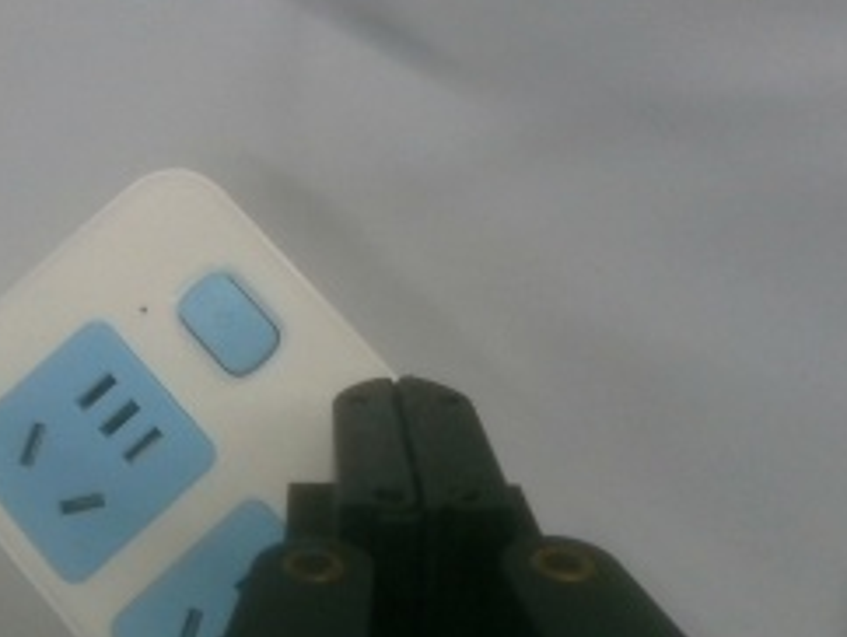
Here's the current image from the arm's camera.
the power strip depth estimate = 13.2 cm
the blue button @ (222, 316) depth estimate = 13.3 cm
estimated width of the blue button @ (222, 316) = 1.1 cm
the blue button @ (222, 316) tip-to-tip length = 1.9 cm
